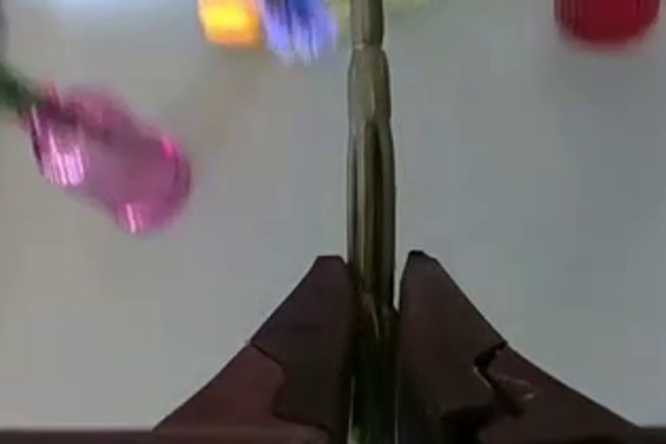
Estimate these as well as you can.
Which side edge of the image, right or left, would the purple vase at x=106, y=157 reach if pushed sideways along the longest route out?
Right.
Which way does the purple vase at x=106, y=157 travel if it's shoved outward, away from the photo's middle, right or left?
Left.
